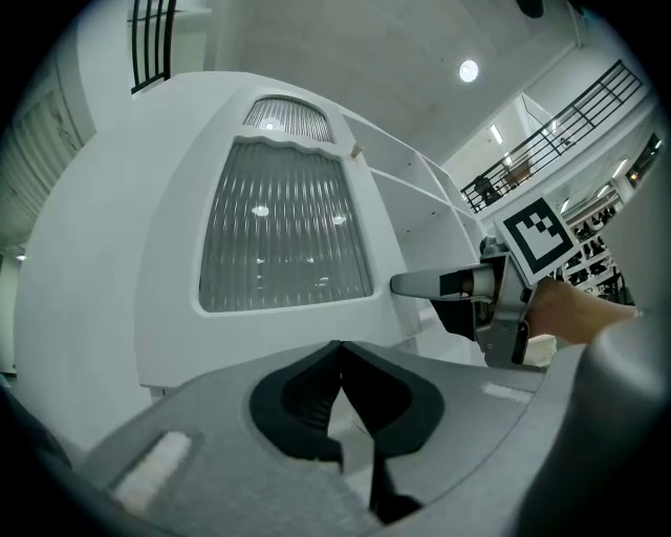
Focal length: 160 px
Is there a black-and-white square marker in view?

Yes, on the right side.

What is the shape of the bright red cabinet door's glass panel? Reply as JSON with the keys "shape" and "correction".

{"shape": "roughly a rectangle with a wavy top edge and narrower at the top", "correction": "the cabinet door is white, not red"}

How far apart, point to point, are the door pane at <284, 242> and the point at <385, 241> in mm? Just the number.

128

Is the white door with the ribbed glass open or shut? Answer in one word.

Open

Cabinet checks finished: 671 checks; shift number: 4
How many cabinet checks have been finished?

671 checks

